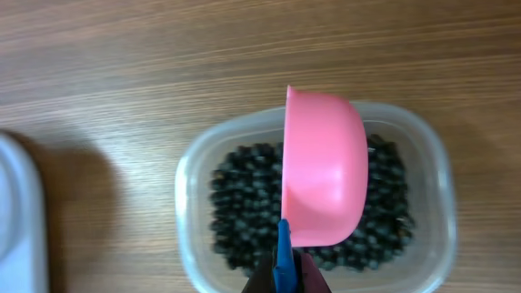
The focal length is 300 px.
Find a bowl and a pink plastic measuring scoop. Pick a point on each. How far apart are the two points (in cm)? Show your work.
Bowl: at (386, 288), depth ≈ 16.6 cm
Pink plastic measuring scoop: at (325, 145), depth ≈ 12.4 cm
Difference across the image ≈ 8.9 cm
Depth difference = 16.6 − 12.4 = 4.2 cm
Distance = √(difference across the image² + depth difference²) = √(8.9² + 4.2²) = 9.8 cm
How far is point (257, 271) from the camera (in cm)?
7.7
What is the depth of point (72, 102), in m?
0.281
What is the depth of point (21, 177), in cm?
26.1
